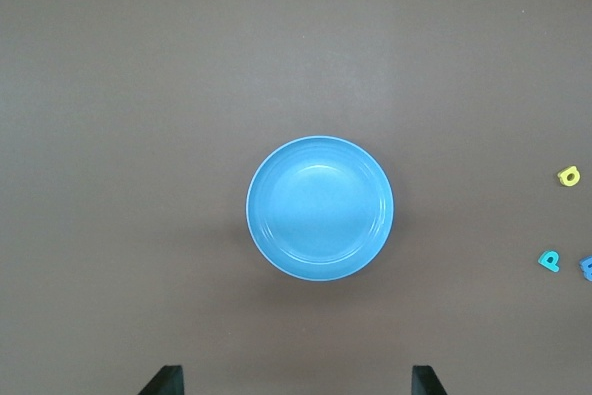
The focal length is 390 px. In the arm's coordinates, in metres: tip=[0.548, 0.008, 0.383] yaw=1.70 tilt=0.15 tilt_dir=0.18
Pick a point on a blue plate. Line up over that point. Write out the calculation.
Blue plate: pixel (318, 198)
Spot straight below the gripper: (313, 206)
Gap right in the image ≈ 0.007 m
Gap up in the image ≈ 0.010 m
Image right, in the arm's axes = (cos(yaw), sin(yaw)) = (cos(1.70), sin(1.70)) = (-0.129, 0.992)
Image up, in the arm's axes = (-sin(yaw), cos(yaw)) = (-0.992, -0.129)
Move = gap right · image right + gap up · image up = 0.007 · (-0.129, 0.992) + 0.010 · (-0.992, -0.129) = (-0.011, 0.006) m
New position = tip + move = (0.548, 0.008) + (-0.011, 0.006) = (0.537, 0.014) m
Length of the move = √((-0.011)² + 0.006²) = 0.013 m
Already lined up (within 0.02 m)? 0.013 < 0.02, so yes
